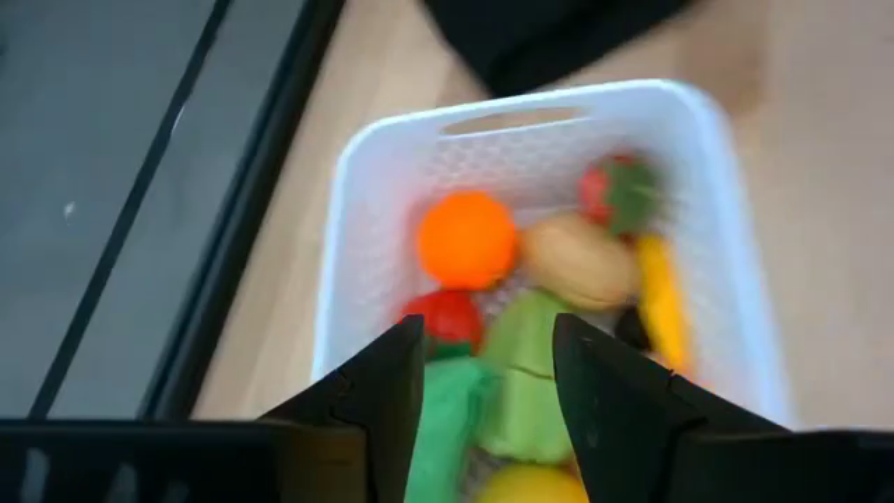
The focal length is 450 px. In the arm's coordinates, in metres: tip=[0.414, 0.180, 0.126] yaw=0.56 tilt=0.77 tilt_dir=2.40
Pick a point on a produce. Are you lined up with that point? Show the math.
Produce: at (579, 263)
Where the gripper would land if lowered straight down: (526, 375)
Error right in the picture ≈ 0.025 m
Error up in the picture ≈ 0.048 m
Picture right, in the arm's axes = (cos(yaw), sin(yaw)) = (cos(0.56), sin(0.56)) = (0.847, 0.531)
Picture up, in the arm's axes = (-sin(yaw), cos(yaw)) = (-0.531, 0.847)
Move = error right × picture right + error up × picture up = 0.025 × (0.847, 0.531) + 0.048 × (-0.531, 0.847) = (-0.004, 0.054) m
New position = tip + move = (0.414, 0.180) + (-0.004, 0.054) = (0.410, 0.234) m
Distance to move = √((-0.004)² + 0.054²) = 0.054 m
Lined up (within 0.02 m)? 0.054 ≥ 0.02, so no
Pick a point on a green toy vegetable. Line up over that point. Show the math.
Green toy vegetable: at (523, 433)
Where the gripper would land if lowered straight down: (526, 375)
Error right in the picture ≈ -0.002 m
Error up in the picture ≈ -0.021 m
Picture right, in the arm's axes = (cos(yaw), sin(yaw)) = (cos(0.56), sin(0.56)) = (0.847, 0.531)
Picture up, in the arm's axes = (-sin(yaw), cos(yaw)) = (-0.531, 0.847)
Move = error right × picture right + error up × picture up = -0.002 × (0.847, 0.531) + (-0.021) × (-0.531, 0.847) = (0.009, -0.019) m
New position = tip + move = (0.414, 0.180) + (0.009, -0.019) = (0.423, 0.161) m
Distance to move = √(0.009² + (-0.019)²) = 0.021 m
Already lined up (within 0.02 m)? 0.021 ≥ 0.02, so no
